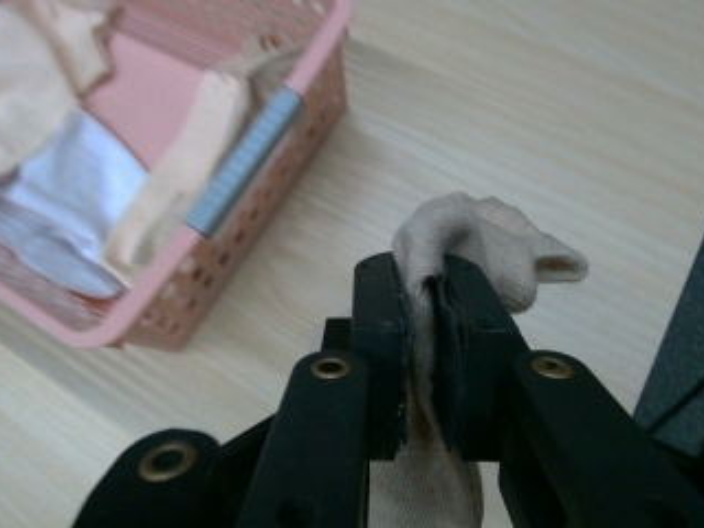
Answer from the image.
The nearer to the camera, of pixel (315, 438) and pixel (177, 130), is pixel (315, 438).
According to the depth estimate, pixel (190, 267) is 23.3 cm from the camera.
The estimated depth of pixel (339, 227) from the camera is 28.9 cm.
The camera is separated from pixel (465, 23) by 32.9 cm.
